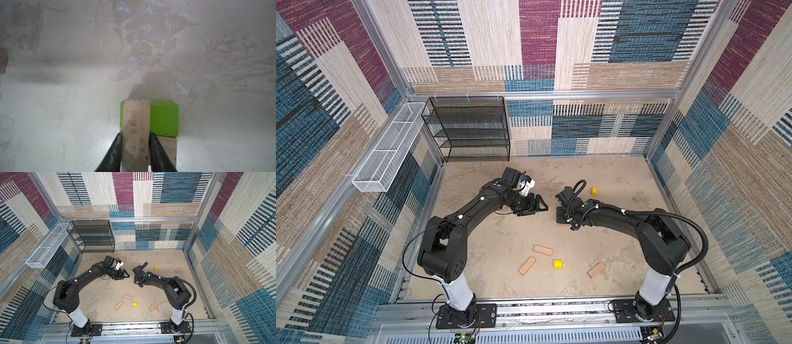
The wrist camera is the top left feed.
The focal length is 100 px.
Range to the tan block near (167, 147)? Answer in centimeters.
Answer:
It's roughly 9.5 centimeters from the lens.
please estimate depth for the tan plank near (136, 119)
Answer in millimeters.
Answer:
It's about 86 millimeters away.
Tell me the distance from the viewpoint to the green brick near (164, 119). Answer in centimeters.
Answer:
The depth is 9.7 centimeters.
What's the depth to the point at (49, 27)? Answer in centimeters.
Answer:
Depth: 16.0 centimeters.
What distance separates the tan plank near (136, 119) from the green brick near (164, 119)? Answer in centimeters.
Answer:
~2.9 centimeters
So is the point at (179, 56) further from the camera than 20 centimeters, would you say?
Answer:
No
